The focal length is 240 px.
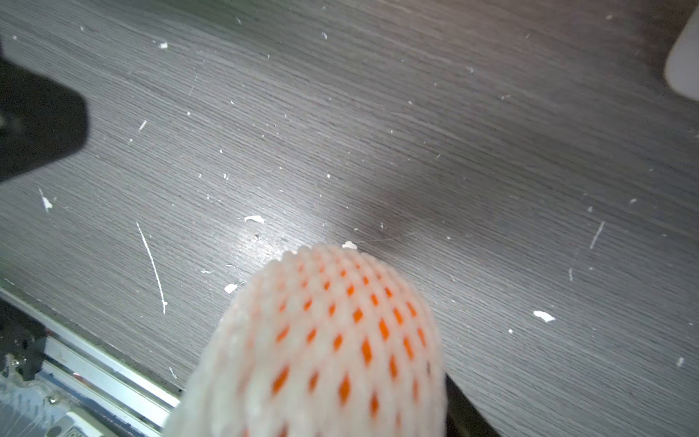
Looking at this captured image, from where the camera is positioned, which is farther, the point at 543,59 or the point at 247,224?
the point at 247,224

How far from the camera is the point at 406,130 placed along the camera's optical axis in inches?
6.17

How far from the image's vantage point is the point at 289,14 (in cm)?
15.8

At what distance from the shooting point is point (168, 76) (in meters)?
0.181

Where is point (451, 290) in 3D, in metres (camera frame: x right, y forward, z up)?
(0.080, 0.169, -0.045)

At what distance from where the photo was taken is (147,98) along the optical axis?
0.187 m

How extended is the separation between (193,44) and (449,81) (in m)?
0.175

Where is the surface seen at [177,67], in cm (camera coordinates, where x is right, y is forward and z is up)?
(-11.6, 17.8, 10.4)

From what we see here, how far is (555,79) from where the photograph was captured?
13.8 centimetres

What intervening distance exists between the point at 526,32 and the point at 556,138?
5.8cm

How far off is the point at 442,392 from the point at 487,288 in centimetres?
11.8

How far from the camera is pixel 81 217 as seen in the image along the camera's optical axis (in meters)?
0.220

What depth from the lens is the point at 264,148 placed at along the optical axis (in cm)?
17.6

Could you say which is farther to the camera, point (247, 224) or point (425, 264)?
point (247, 224)

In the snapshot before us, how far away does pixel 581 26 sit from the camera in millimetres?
132

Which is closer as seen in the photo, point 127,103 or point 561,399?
point 561,399

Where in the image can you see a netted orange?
(329, 340)

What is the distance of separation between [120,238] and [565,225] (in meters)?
0.336
